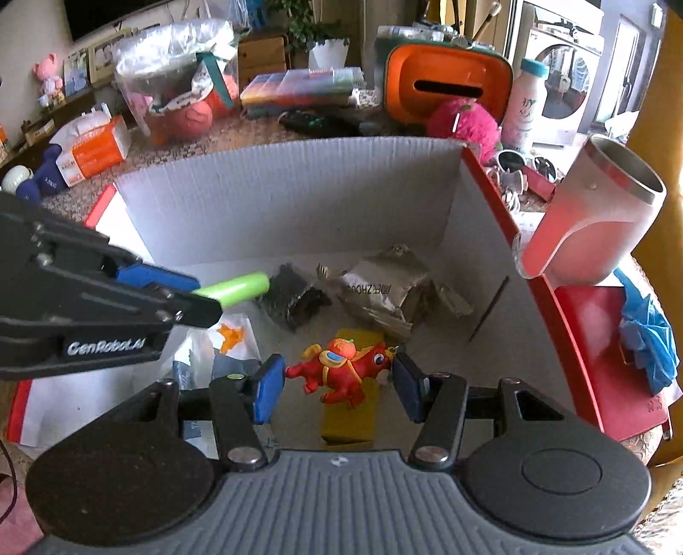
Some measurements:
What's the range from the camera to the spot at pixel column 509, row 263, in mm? 156
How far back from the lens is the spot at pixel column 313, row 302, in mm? 231
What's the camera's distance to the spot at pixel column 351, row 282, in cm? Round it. 22
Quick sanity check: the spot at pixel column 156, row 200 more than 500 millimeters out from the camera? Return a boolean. false
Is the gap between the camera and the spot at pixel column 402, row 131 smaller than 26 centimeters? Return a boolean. false
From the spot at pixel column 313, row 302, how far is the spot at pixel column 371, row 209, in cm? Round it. 9
